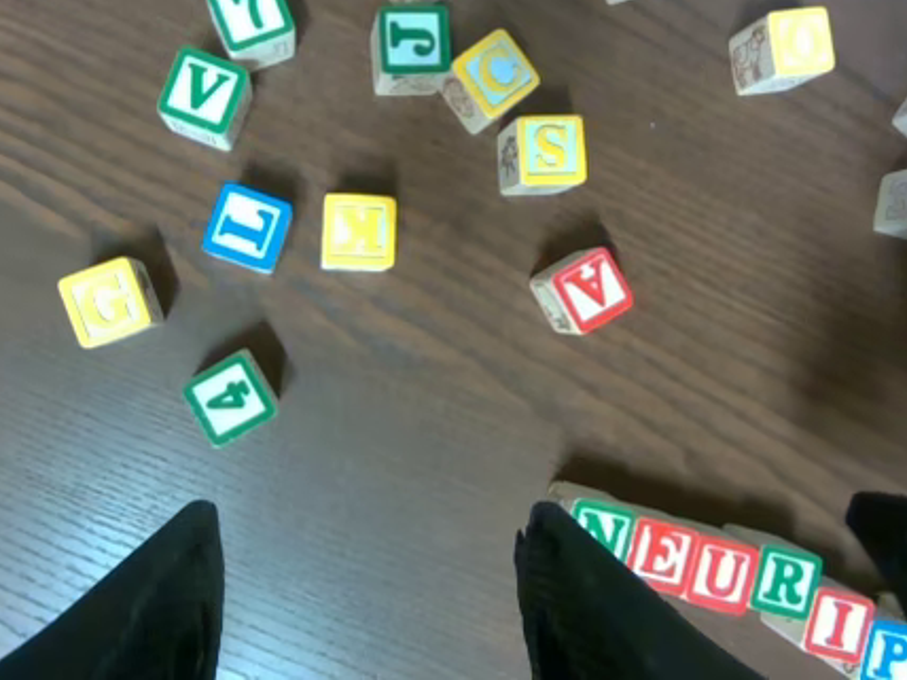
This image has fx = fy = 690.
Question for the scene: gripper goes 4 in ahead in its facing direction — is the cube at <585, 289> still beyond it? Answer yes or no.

Yes

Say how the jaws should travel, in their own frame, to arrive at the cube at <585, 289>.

3.8 in right, 2.2 in down, 7.9 in forward

